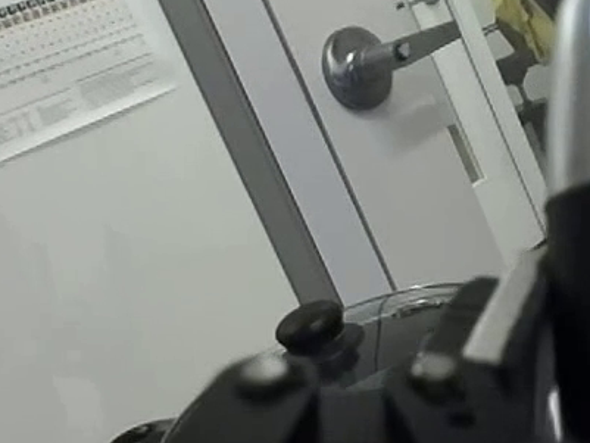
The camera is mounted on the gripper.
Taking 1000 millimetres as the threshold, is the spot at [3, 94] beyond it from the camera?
Yep

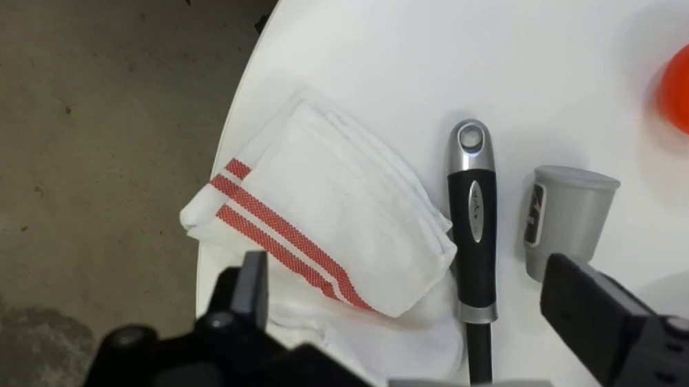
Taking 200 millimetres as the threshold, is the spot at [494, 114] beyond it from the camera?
Yep

